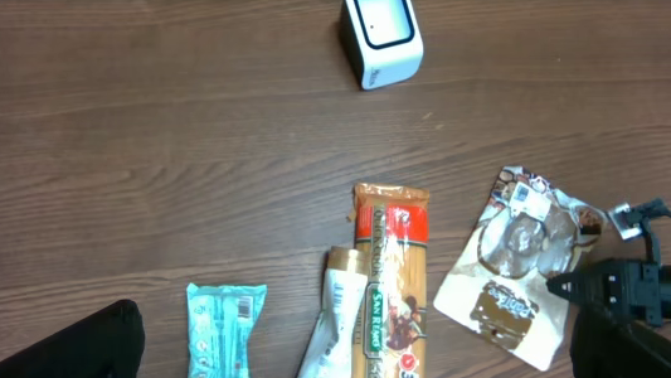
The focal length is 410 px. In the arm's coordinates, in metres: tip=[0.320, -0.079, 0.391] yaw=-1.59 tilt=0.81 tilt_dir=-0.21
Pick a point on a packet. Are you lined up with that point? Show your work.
Packet: at (224, 308)
Where the gripper would land, going straight down: (279, 322)
Gap right in the image ≈ -0.060 m
Gap up in the image ≈ 0.014 m
Image right, in the arm's axes = (cos(yaw), sin(yaw)) = (cos(-1.59), sin(-1.59)) = (-0.019, -1.000)
Image up, in the arm's axes = (-sin(yaw), cos(yaw)) = (1.000, -0.019)
Move = gap right × image right + gap up × image up = -0.060 × (-0.019, -1.000) + 0.014 × (1.000, -0.019) = (0.015, 0.060) m
Target = tip + move = (0.320, -0.079) + (0.015, 0.060) = (0.335, -0.019) m
Distance to move = √(0.015² + 0.060²) = 0.062 m
Lined up (within 0.02 m)? 0.062 ≥ 0.02, so no
